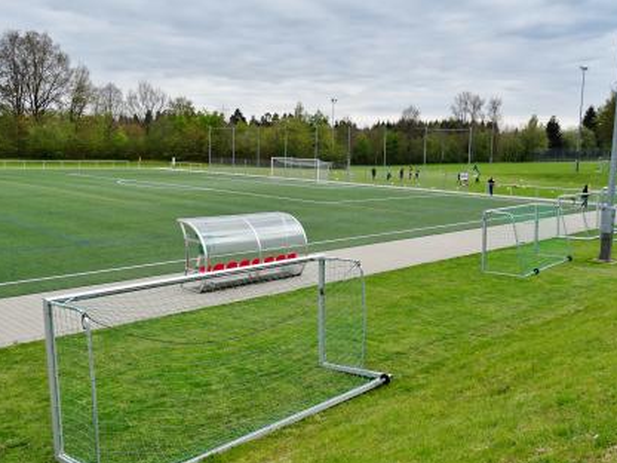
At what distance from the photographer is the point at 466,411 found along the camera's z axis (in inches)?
239

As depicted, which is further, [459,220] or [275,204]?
[275,204]

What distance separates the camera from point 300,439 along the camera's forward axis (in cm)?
632

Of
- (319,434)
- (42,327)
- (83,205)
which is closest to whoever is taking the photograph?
(319,434)

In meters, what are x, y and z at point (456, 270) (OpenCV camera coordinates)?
(3.44, 0.92, 15.18)

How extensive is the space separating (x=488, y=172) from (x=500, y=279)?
57458 mm

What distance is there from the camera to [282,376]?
826 cm

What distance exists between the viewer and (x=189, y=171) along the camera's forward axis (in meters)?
68.5

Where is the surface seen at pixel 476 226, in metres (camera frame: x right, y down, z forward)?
(6.37, -0.19, 24.61)

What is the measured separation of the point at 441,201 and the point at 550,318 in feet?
87.0

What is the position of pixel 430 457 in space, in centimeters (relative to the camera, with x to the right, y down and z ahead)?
(91, 168, 482)

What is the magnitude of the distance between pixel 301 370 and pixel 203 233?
5.09m

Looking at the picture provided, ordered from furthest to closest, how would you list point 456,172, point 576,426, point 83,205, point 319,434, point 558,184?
1. point 456,172
2. point 558,184
3. point 83,205
4. point 319,434
5. point 576,426

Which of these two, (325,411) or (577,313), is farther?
(577,313)

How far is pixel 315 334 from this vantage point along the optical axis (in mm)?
10091

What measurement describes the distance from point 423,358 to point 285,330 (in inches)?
94.4

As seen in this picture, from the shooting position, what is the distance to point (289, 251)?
47.0 feet

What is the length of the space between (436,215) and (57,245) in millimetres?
16120

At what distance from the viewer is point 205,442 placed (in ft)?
21.0

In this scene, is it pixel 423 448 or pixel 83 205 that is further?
pixel 83 205

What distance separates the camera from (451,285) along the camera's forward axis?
1347cm

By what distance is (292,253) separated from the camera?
562 inches

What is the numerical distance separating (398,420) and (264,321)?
15.5ft
